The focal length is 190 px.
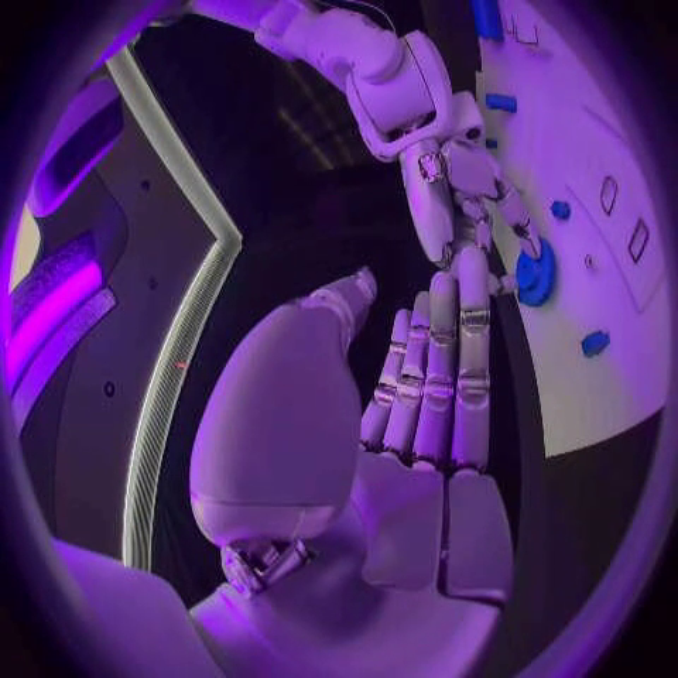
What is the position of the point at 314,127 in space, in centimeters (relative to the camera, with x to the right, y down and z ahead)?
(-17.2, -103.5, 87.0)

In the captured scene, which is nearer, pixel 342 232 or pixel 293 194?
pixel 342 232

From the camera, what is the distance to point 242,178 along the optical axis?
115.5cm

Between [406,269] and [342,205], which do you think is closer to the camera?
[406,269]

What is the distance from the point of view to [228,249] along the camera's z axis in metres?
1.320

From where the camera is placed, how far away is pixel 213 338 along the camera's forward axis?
1034 millimetres

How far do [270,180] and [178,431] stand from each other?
148.8 cm

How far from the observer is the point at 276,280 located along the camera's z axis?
991 mm

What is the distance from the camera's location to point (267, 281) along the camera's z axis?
1.021 metres

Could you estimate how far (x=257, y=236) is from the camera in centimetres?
133.9

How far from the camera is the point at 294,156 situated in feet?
3.315

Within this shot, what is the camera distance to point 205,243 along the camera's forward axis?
1.184 m

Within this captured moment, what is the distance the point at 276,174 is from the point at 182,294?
93.6cm

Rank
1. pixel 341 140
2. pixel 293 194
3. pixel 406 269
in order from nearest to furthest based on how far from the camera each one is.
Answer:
pixel 406 269 → pixel 341 140 → pixel 293 194

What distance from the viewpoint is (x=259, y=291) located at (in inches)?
40.12

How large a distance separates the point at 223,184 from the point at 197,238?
17.09 inches

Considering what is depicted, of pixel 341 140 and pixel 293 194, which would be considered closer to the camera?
pixel 341 140

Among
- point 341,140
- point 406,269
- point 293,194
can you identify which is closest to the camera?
point 406,269

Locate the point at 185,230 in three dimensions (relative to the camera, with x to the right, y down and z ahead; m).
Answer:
(-1.174, -0.660, 1.046)

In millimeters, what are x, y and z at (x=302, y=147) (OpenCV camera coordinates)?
(-254, -992, 965)

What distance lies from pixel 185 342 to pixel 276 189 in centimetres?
106.2

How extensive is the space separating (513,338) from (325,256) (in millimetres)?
830

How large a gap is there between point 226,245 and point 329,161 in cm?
96.4
